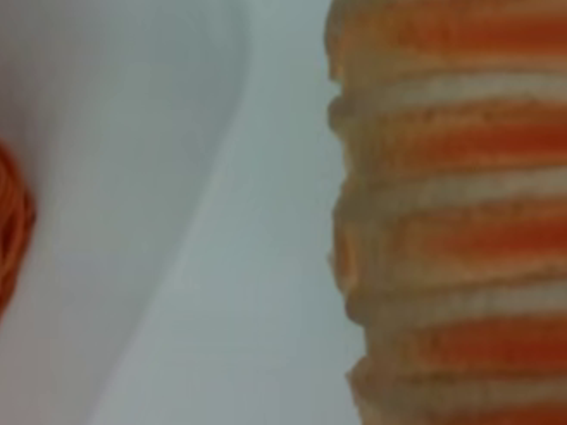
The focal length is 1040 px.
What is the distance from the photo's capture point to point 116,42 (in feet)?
1.01

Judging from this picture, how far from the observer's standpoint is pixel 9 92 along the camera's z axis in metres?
0.32

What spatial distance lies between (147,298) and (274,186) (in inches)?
1.91

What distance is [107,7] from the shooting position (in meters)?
0.31

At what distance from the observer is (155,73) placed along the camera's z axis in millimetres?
299

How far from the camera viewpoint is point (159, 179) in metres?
0.29

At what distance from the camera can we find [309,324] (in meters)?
0.27

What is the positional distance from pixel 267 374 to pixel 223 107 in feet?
0.24

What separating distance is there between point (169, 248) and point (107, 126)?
0.140 ft

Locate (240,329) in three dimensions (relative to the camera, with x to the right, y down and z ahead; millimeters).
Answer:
(-11, 31, 277)

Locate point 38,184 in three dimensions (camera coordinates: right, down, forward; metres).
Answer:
(-0.073, -0.008, 0.312)

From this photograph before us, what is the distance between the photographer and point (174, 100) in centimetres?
29.5

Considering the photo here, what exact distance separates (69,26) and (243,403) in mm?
126

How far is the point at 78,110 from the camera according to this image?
309 millimetres

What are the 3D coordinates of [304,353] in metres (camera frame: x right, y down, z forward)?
(0.005, 0.036, 0.268)

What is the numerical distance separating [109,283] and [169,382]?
0.03 meters

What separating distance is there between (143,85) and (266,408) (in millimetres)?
99

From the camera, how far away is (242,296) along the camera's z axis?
27.8 centimetres
